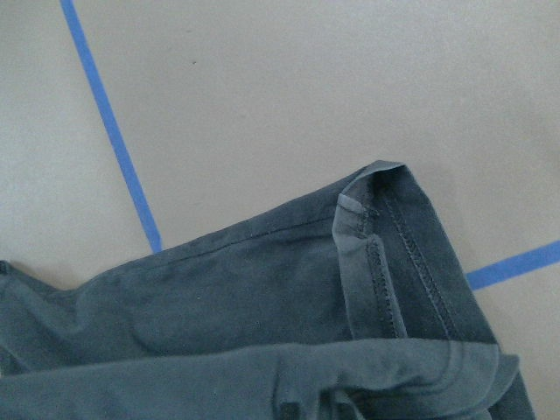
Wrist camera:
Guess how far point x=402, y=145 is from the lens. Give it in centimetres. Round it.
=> Looks like 22 cm.
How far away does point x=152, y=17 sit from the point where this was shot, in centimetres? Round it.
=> Estimated at 27 cm.
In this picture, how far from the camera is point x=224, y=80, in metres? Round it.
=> Around 0.25 m.
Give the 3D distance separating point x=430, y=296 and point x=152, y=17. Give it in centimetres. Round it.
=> That's roughly 24 cm.
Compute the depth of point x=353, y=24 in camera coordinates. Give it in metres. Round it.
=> The depth is 0.23 m.
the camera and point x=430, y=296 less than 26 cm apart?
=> Yes
